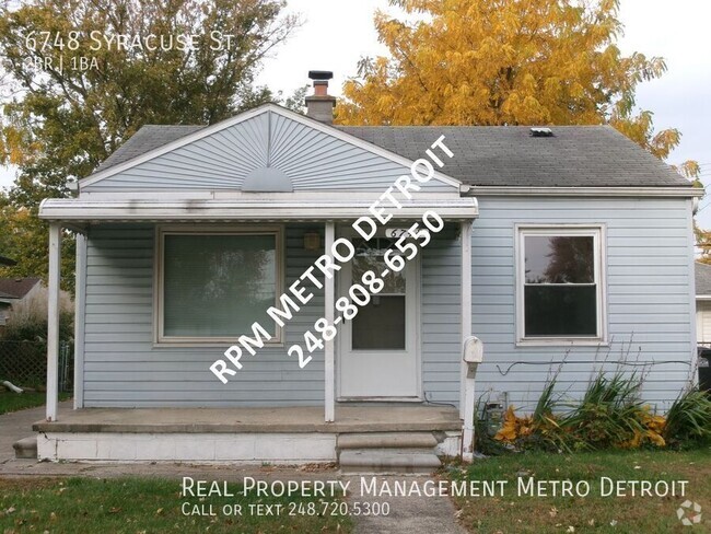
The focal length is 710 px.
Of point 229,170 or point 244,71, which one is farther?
point 244,71

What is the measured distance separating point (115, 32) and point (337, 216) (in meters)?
17.4

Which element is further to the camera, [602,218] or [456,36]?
[456,36]

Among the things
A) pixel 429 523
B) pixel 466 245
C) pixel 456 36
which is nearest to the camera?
pixel 429 523

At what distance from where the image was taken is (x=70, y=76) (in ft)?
69.2

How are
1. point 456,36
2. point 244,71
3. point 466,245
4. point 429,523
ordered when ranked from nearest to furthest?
point 429,523
point 466,245
point 456,36
point 244,71

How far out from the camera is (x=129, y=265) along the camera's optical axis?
28.3 ft

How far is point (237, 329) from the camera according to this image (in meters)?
8.62

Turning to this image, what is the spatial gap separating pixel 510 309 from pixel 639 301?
1.58 m

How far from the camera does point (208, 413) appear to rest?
808 centimetres

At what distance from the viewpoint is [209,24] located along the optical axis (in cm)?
2277

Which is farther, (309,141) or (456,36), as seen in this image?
(456,36)

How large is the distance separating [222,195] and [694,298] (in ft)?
19.2

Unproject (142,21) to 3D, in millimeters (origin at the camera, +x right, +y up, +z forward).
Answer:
(-6648, 7674, 22234)

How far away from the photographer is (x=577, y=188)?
8586mm

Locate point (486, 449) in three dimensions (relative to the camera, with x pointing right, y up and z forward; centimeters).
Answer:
(143, -200, 780)

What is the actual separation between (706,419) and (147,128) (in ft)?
28.4

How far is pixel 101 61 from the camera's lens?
20.5 metres

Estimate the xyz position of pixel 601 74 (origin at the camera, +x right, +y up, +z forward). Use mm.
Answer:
(6239, 4878, 18078)

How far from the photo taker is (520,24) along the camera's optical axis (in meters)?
17.5

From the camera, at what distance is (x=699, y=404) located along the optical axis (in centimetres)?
819

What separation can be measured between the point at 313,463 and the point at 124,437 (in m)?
1.98

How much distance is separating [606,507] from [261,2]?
70.1 ft
